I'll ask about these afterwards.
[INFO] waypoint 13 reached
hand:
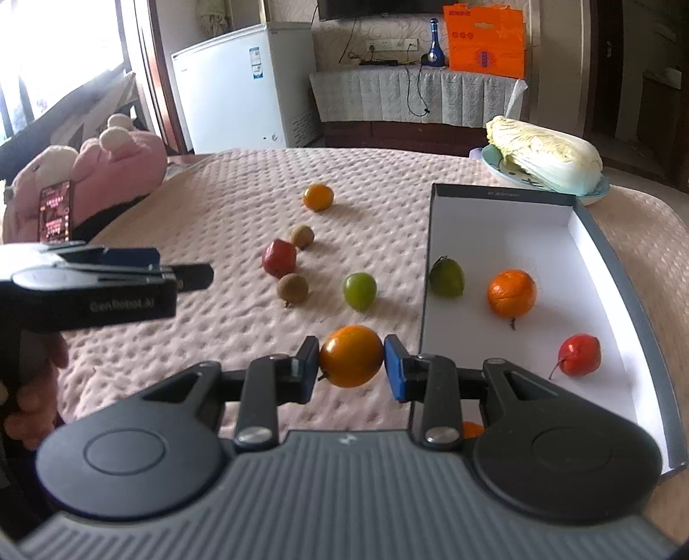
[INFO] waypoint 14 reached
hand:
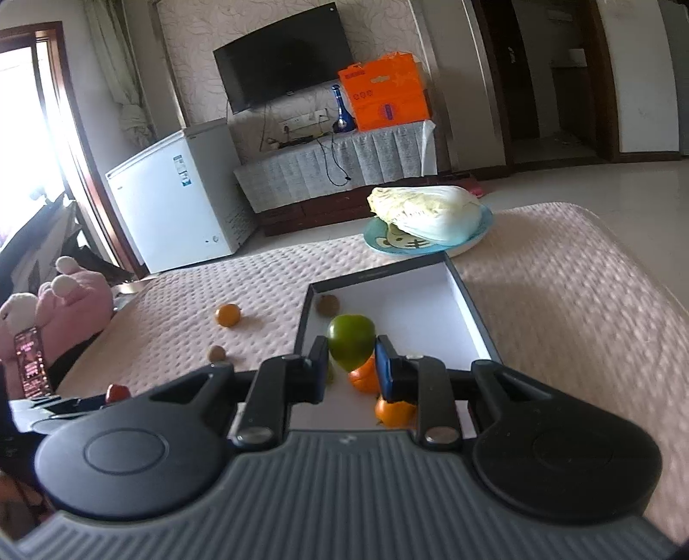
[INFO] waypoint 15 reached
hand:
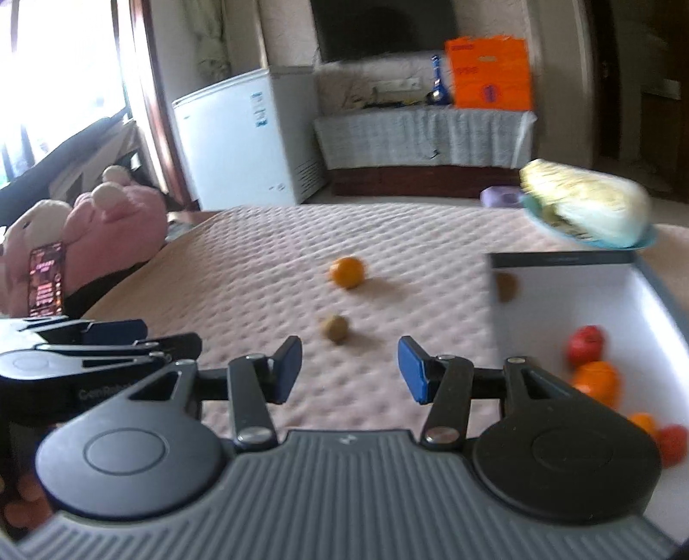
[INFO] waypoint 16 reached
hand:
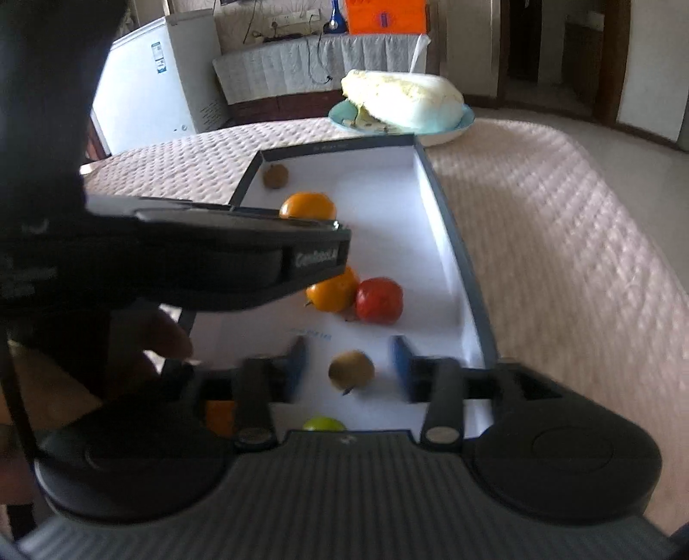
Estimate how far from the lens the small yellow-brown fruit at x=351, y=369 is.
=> The camera is 16.4 centimeters from the small yellow-brown fruit at x=351, y=369.
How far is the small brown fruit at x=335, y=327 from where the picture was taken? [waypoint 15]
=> 26.4 centimeters or so.
